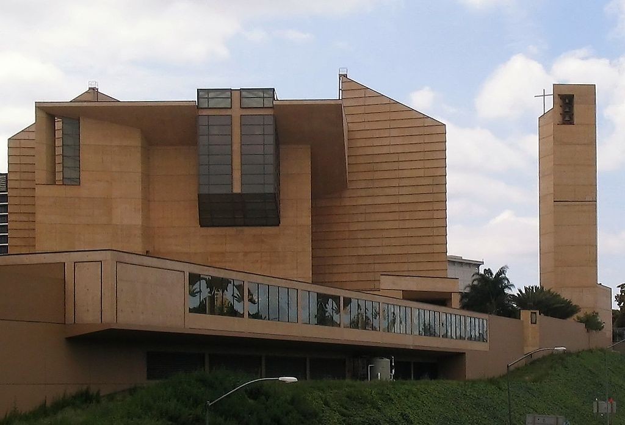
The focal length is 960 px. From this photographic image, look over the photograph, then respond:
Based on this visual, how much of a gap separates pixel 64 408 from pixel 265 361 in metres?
18.5

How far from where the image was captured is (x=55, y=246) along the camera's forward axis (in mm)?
70750

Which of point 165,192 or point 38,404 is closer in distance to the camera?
point 38,404

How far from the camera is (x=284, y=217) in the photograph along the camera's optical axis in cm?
7444

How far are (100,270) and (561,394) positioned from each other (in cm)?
4526

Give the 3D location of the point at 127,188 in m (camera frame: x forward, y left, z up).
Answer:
(72.38, 13.87, 1.79)

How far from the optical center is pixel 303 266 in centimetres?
7375

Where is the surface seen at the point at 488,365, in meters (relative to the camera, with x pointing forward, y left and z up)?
(78.69, -14.38, -12.51)

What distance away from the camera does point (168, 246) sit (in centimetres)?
7444

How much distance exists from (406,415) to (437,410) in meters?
4.16

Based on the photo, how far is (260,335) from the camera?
48406mm

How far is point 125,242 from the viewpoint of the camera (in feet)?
236

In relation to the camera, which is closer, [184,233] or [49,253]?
[49,253]

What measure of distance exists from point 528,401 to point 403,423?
804 inches

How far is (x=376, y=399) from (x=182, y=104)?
29444 mm

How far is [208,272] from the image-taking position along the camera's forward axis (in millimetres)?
44906

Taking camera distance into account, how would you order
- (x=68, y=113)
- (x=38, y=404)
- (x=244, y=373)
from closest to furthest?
1. (x=38, y=404)
2. (x=244, y=373)
3. (x=68, y=113)

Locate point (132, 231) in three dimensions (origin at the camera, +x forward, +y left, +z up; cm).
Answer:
(7231, 1349, -142)

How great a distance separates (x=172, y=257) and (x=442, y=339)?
2151cm

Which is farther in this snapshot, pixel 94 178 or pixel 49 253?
pixel 94 178

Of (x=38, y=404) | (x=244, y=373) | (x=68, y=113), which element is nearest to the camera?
(x=38, y=404)

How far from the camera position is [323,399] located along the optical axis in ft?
151

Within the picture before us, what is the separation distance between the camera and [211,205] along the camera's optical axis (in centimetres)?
7206
